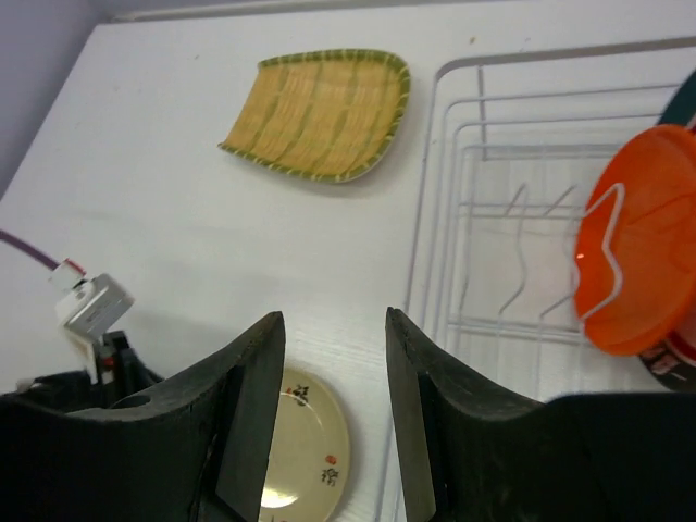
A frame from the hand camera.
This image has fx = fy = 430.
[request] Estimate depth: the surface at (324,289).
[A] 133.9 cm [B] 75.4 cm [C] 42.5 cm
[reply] C
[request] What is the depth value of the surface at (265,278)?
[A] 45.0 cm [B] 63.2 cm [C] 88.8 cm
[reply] A
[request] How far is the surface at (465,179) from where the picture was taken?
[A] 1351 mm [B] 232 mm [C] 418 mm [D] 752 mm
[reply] C
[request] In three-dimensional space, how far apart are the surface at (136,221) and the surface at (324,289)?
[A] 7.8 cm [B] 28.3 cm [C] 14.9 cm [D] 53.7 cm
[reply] B
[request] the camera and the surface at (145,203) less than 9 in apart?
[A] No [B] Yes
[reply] A
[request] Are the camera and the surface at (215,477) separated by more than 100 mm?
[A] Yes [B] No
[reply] B
